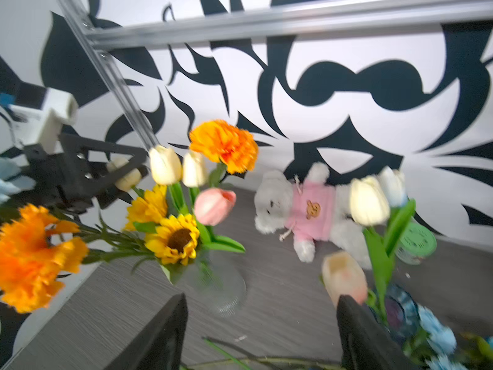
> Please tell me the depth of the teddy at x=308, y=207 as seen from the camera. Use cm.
47.0 cm
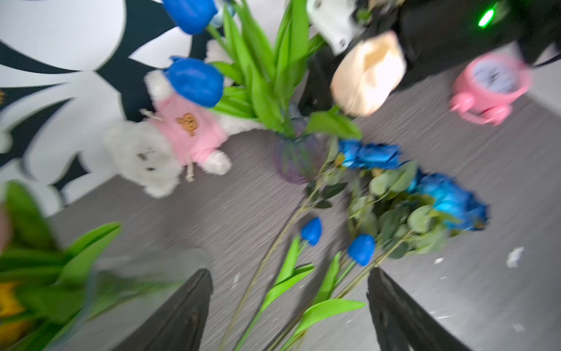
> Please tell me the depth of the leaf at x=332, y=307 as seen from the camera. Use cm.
27.3 cm
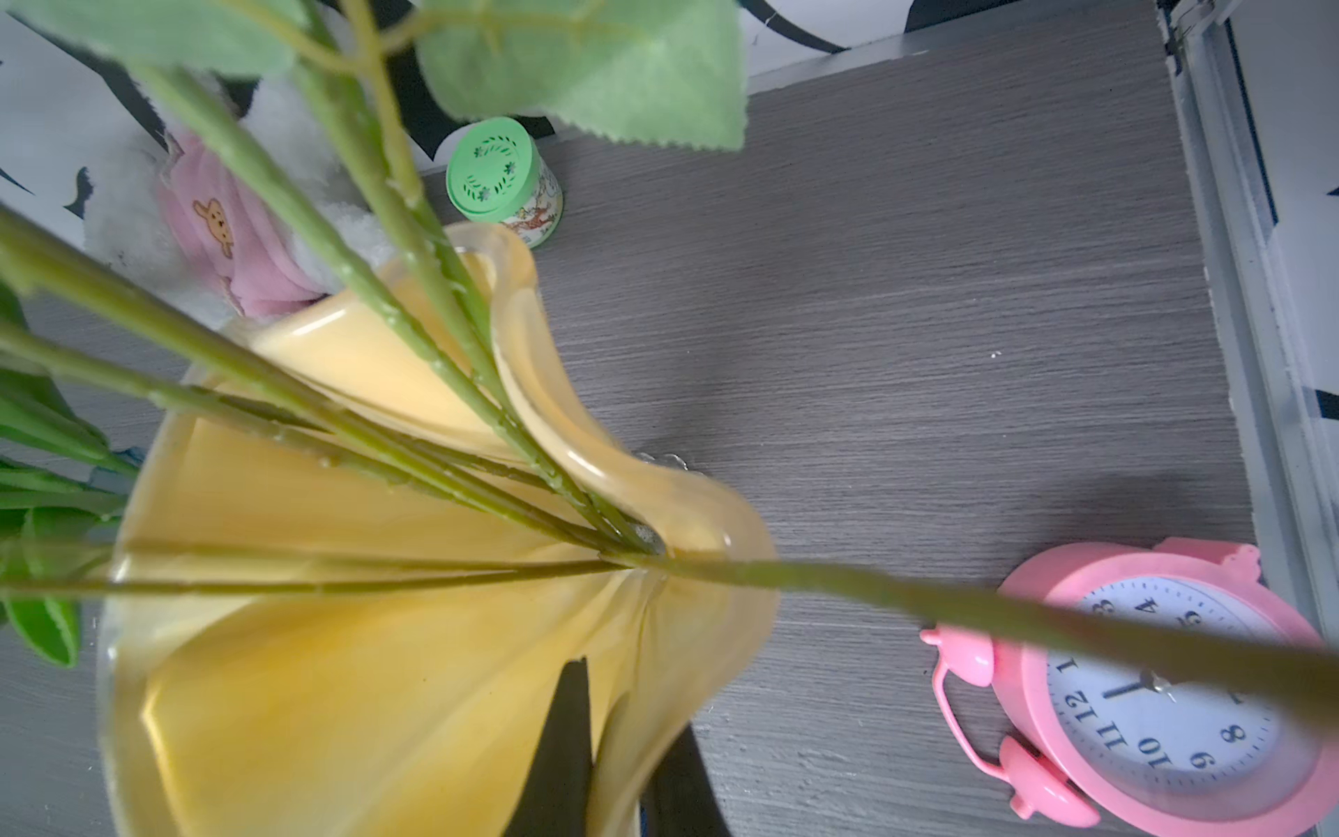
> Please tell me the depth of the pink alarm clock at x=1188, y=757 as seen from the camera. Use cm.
18.8 cm
